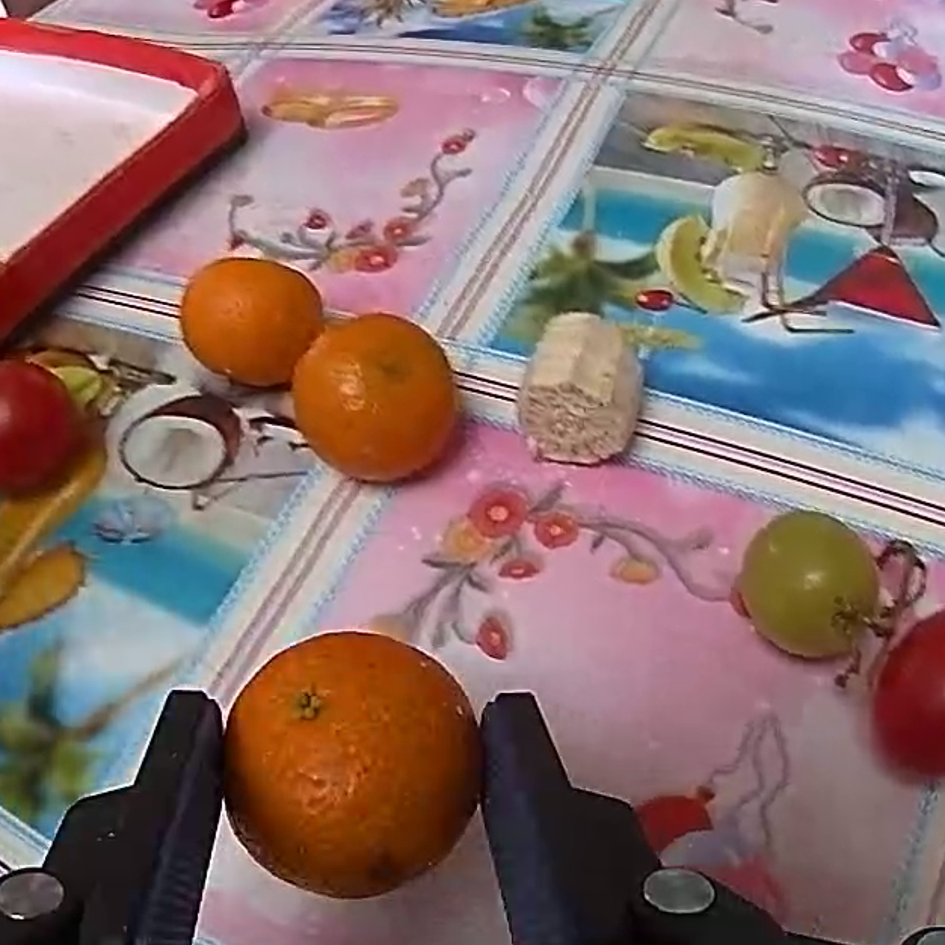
Q1. In a mirrored, selfie-style preview of this shot, which way from the orange located at [349, 764] is the tomato located at [14, 424]: left or right?
A) right
B) left
A1. A)

Q2. Rebuilding this photo as paper cutout layers, should the beige chunk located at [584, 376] be placed behind the orange located at [349, 764]?
A) no
B) yes
A2. B)

Q3. A vertical line starts at the photo's centre and slides sideways. To reach a side edge without ever crossing the tomato located at [14, 424], which way should it slide, left or right?
A) left
B) right
A3. B)

Q4. Which half of the frame is the worse place to drop a tool that must not touch the green fruit located at [811, 587], right or left?
A) left
B) right
A4. B)

Q5. Going sideways from the right border of the picture to the green fruit located at [811, 587], would the path cross the beige chunk's horizontal position?
A) no
B) yes
A5. A)

Q6. A gripper starting at the camera moves straight at a fixed speed. Which of the beige chunk or the orange located at [349, 764] takes less time to reach?
A) the beige chunk
B) the orange
A6. B)

